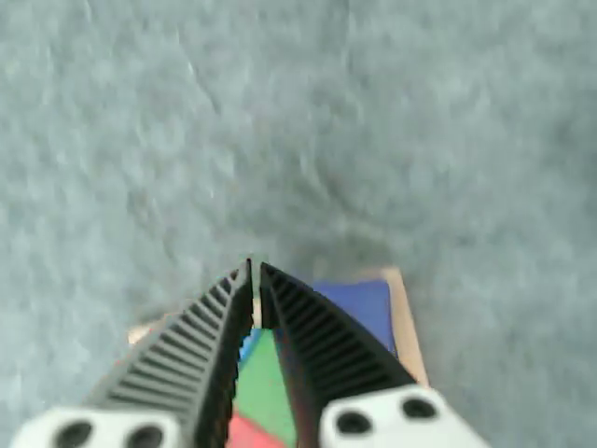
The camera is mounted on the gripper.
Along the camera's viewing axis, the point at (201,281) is 7.7 inches out.
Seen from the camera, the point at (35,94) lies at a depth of 8.2 inches.
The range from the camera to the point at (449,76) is 7.8 inches.
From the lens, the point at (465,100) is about 7.8 inches away.
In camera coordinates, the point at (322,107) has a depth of 7.9 inches.
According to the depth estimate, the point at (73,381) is 7.7 inches from the camera.
